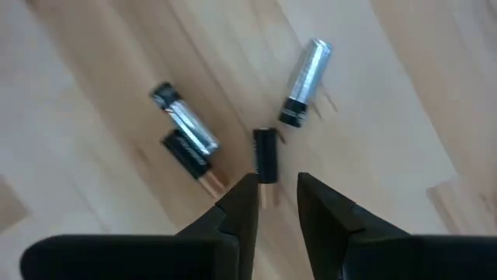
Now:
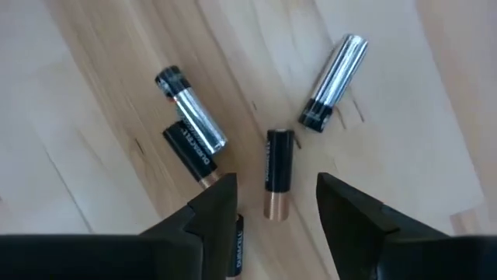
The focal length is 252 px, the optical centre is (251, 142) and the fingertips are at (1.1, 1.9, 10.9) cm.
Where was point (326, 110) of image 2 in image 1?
[303, 107]
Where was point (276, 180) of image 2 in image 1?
[265, 174]
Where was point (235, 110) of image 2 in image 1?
[223, 114]
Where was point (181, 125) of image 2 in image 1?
[176, 133]
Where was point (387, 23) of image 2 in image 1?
[348, 25]
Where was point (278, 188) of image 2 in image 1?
[268, 180]
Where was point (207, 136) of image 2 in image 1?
[201, 140]
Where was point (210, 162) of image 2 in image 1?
[206, 163]
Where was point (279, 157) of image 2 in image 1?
[265, 153]
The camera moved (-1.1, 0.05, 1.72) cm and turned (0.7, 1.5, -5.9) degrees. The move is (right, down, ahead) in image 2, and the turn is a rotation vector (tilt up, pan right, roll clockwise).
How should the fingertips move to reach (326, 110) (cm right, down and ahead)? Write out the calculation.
Same point in image 1: (303, 107)
Lens distortion: small
Without the rotation = (303, 107) rotated by (-0.7, -1.5, 5.9) degrees = (299, 115)
Shift in x = 299 - 326 = -27 px
Pixels from centre = 299 - 251 = 48 px
Depth = (focal length * move right - pixels from centre * move ahead) / shift = (252 * (-1.1) - 48 * 1.72) / (-27) = (-277.2 - 82.56) / (-27) = -359.76 / (-27) = 13.3 cm
Right of the camera = (x - centre x) * depth / focal length = (326 - 251) * 13.3 / 252 = 4.0 cm
Down from the camera = (y - centre y) * depth / focal length = (110 - 142) * 13.3 / 252 = -1.7 cm
Offset = (right, down, depth) - fingertips = (4.0, -1.7, 13.3) - (1.1, 1.9, 10.9) = (2.9, -3.6, 2.4) cm
Between the fingers? no
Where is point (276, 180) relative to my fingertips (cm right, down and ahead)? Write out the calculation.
Same point in image 1: (265, 174)
Lens distortion: small
Without the rotation = (265, 174) rotated by (-0.7, -1.5, 5.9) degrees = (255, 178)
Shift in x = 255 - 276 = -21 px
Pixels from centre = 255 - 251 = 4 px
Depth = (focal length * move right - pixels from centre * move ahead) / shift = (252 * (-1.1) - 4 * 1.72) / (-21) = (-277.2 - 6.88) / (-21) = -284.08 / (-21) = 13.5 cm
Right of the camera = (x - centre x) * depth / focal length = (276 - 251) * 13.5 / 252 = 1.3 cm
Down from the camera = (y - centre y) * depth / focal length = (180 - 142) * 13.5 / 252 = 2.0 cm
Offset = (right, down, depth) - fingertips = (1.3, 2.0, 13.5) - (1.1, 1.9, 10.9) = (0.2, 0.1, 2.6) cm
Between the fingers? no
